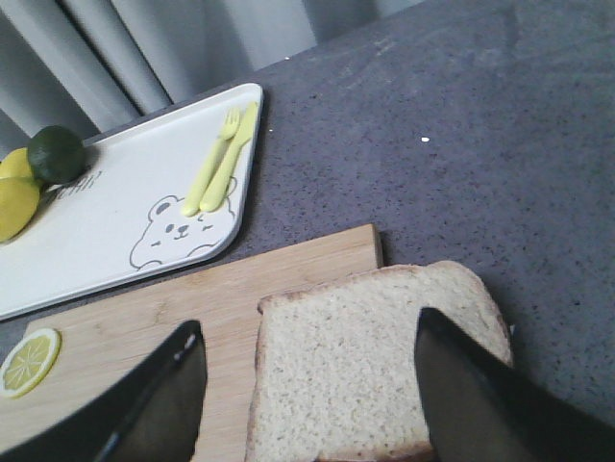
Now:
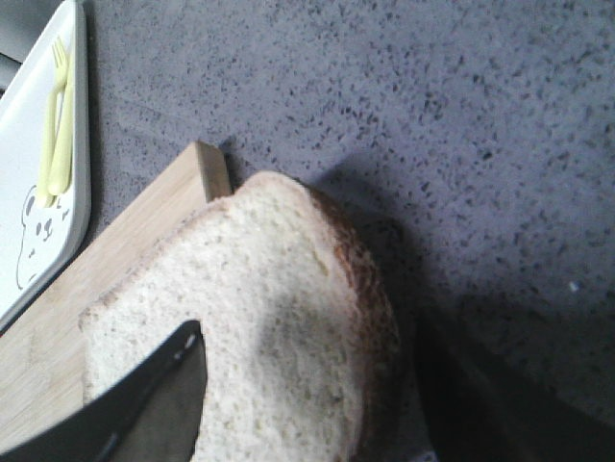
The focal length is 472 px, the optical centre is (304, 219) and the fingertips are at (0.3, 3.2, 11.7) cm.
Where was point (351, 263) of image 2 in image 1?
[505, 326]
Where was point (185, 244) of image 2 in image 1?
[376, 282]
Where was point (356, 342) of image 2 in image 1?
[505, 365]
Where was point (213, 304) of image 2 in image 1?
[396, 322]
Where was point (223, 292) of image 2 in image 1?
[406, 317]
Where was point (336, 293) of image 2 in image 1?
[494, 338]
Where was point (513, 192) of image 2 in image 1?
[589, 326]
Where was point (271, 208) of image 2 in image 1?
[452, 282]
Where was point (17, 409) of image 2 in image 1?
[129, 354]
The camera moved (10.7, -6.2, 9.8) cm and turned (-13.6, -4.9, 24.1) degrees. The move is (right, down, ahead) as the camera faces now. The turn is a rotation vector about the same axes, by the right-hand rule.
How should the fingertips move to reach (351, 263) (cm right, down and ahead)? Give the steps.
Match in image 1: (505, 326)
Lens distortion: small
Without the rotation = (505, 326) rotated by (13.6, 4.9, -24.1) degrees = (557, 115)
Parallax in x = 557 - 351 = 206 px
Pixels from centre = 557 - 304 = 253 px
Depth = (focal length * move right - pixels from centre * move ahead) / parallax = (472 * 10.7 - 253 * 9.8) / 206 = (5050.4 - 2479.4) / 206 = 2571 / 206 = 12.5 cm
Right of the camera = (x - centre x) * depth / focal length = (351 - 304) * 12.5 / 472 = 1.2 cm
Down from the camera = (y - centre y) * depth / focal length = (263 - 219) * 12.5 / 472 = 1.2 cm
Offset = (right, down, depth) - fingertips = (1.2, 1.2, 12.5) - (0.3, 3.2, 11.7) = (0.9, -2.0, 0.8) cm
Between the fingers? no
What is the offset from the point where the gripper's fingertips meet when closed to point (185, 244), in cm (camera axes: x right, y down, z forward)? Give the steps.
Match in image 1: (376, 282)
Lens distortion: small
Without the rotation = (376, 282) rotated by (13.6, 4.9, -24.1) degrees = (414, 128)
Parallax in x = 414 - 185 = 229 px
Pixels from centre = 414 - 304 = 110 px
Depth = (focal length * move right - pixels from centre * move ahead) / parallax = (472 * 10.7 - 110 * 9.8) / 229 = (5050.4 - 1078) / 229 = 3972.4 / 229 = 17.3 cm
Right of the camera = (x - centre x) * depth / focal length = (185 - 304) * 17.3 / 472 = -4.4 cm
Down from the camera = (y - centre y) * depth / focal length = (244 - 219) * 17.3 / 472 = 0.9 cm
Offset = (right, down, depth) - fingertips = (-4.4, 0.9, 17.3) - (0.3, 3.2, 11.7) = (-4.7, -2.3, 5.6) cm
Between the fingers? no
